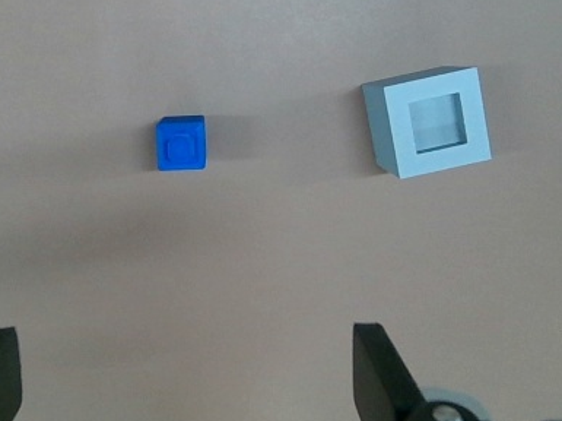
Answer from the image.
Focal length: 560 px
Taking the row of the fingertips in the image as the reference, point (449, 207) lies above it.
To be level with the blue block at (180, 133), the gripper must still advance 381 millimetres.
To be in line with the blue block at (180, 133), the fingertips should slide 36 millimetres left.
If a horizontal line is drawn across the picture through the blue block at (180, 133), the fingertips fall below it.
